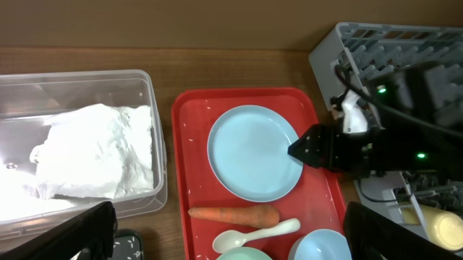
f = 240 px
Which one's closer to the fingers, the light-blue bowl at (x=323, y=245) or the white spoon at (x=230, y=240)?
white spoon

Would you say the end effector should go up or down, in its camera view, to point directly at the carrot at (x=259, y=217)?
down

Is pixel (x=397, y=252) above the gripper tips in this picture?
no

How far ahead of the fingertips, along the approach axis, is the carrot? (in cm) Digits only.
20.2

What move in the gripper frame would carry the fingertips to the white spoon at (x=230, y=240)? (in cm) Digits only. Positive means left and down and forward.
0.2, 24.7, 18.4

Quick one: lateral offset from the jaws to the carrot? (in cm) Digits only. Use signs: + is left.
-4.3

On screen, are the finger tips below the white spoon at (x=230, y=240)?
no

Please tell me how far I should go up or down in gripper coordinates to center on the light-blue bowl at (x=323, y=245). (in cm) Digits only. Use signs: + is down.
28.0

